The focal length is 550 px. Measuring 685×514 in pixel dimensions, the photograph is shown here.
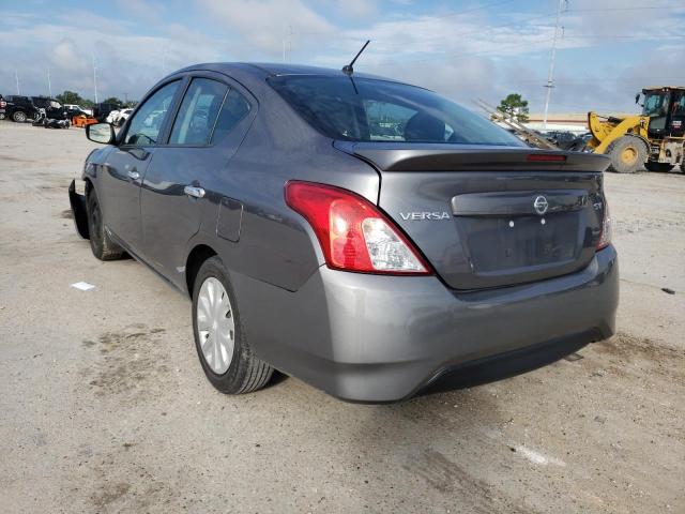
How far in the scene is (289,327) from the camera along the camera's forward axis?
7.01 ft

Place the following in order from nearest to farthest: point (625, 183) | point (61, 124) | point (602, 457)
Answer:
point (602, 457)
point (625, 183)
point (61, 124)

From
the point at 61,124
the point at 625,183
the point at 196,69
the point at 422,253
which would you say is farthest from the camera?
the point at 61,124

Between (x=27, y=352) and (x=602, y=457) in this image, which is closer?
(x=602, y=457)

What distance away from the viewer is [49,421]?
249 cm

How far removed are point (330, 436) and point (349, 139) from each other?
4.26 ft

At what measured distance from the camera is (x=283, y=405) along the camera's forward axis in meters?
2.69

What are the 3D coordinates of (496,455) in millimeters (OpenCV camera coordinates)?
(658, 850, 2365)

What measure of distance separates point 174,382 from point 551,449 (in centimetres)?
186

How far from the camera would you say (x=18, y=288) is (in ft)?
14.0

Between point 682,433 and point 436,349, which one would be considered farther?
point 682,433

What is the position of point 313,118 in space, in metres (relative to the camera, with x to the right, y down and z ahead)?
(-0.13, -0.60, 2.41)

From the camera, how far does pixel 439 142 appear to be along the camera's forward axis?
8.21 ft

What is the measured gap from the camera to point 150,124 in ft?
12.5

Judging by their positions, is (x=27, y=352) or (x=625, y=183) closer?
(x=27, y=352)

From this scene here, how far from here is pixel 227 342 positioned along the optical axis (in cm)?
264

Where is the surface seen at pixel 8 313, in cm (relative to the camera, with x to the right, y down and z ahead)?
(-227, 38, 375)

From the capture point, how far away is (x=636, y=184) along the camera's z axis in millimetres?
15125

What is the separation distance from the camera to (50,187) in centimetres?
962

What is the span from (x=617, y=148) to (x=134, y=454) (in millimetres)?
19177

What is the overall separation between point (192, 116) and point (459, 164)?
182 cm

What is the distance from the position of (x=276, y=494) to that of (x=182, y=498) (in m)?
0.35

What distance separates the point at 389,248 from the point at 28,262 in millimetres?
4254
